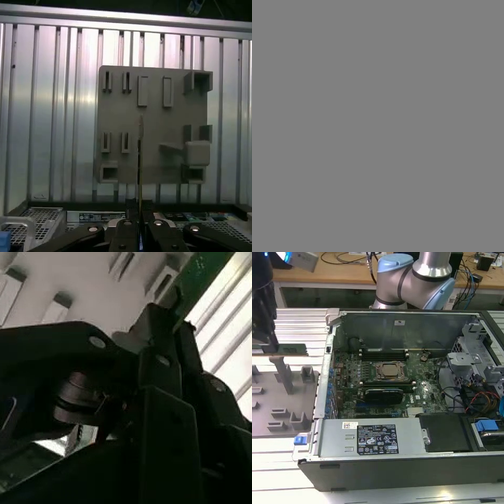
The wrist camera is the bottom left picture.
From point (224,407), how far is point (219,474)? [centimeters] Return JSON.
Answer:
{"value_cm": 2.6}
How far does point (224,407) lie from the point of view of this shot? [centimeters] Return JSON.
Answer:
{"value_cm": 12.0}
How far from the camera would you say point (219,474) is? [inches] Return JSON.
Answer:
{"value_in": 3.9}
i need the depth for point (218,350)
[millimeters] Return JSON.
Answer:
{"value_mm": 417}
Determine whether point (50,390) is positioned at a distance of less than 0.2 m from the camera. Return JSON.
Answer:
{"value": true}
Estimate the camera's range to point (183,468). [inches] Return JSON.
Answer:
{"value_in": 3.2}
